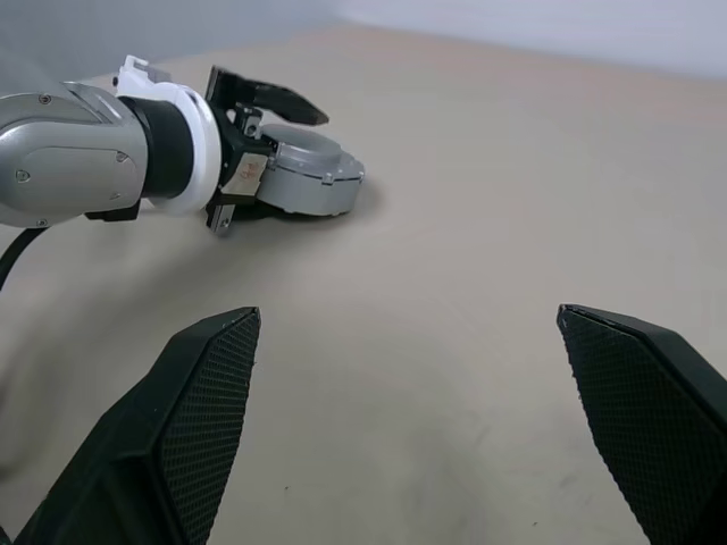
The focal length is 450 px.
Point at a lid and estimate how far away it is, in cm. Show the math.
Pixel: (309, 174)
Endpoints: (267, 166), (361, 179)
Apparent size = √((361 − 267)² + (179 − 166)²) = 95 px
Physical size ≈ 6.0 cm
Depth = focal length × physical size / apparent size = 450 × 6.0 / 95 = 28.4 cm
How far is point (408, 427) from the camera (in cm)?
17.3
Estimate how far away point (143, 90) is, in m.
0.230
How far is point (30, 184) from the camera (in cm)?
16.4
